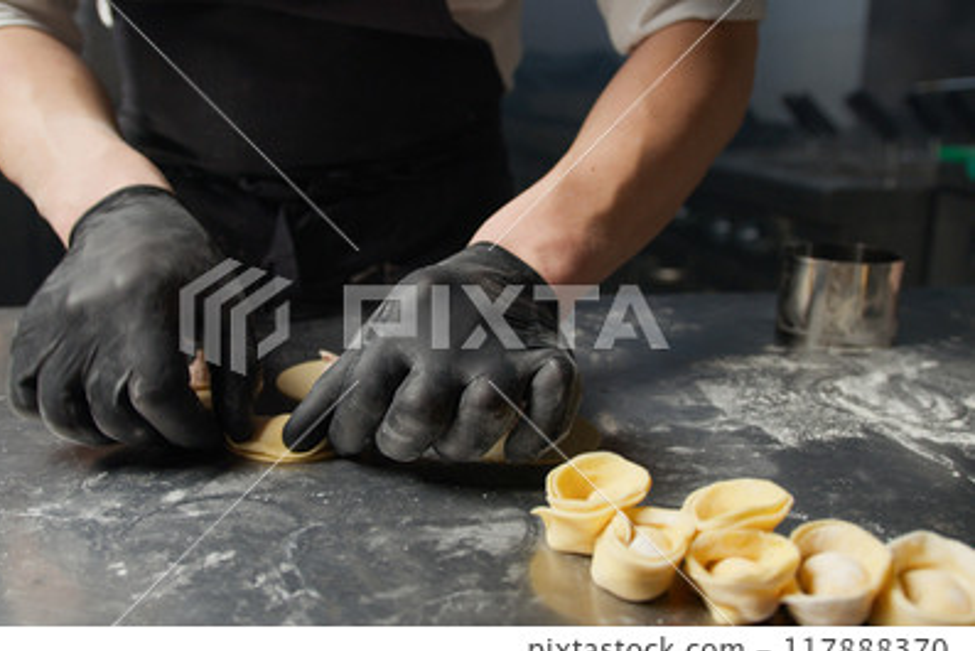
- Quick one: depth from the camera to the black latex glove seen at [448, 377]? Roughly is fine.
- 655 millimetres
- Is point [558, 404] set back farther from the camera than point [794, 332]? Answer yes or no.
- no
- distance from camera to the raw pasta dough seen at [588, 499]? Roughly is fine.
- 618 millimetres
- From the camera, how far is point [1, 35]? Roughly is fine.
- 864 millimetres
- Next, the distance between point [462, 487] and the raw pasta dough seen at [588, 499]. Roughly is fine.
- 72 millimetres
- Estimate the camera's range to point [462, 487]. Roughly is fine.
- 662 millimetres
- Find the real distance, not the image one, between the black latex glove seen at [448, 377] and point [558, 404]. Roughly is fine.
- 56 millimetres
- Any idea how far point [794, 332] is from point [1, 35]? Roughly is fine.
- 557 millimetres
